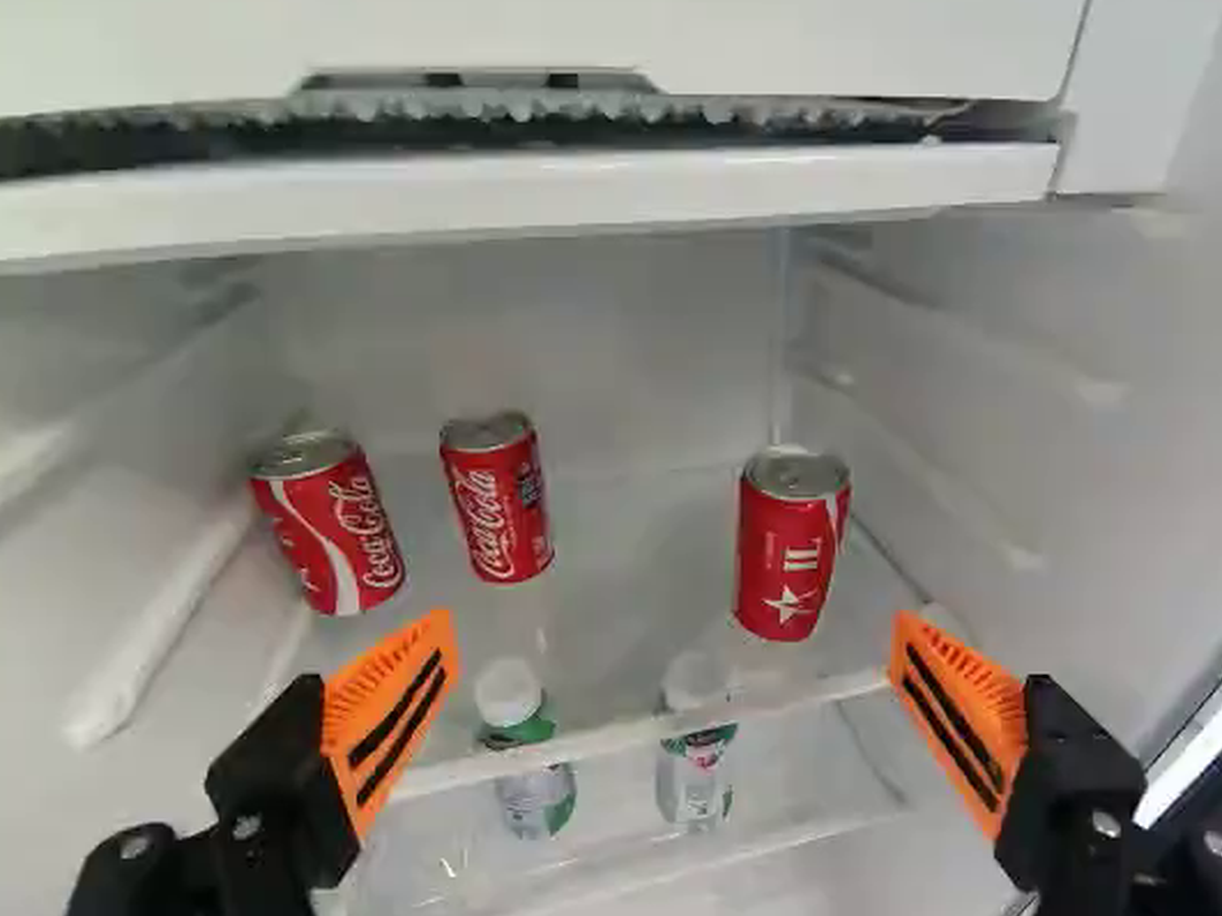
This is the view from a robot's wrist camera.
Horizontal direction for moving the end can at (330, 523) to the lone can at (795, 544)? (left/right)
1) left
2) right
2)
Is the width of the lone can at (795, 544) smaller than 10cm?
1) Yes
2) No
1)
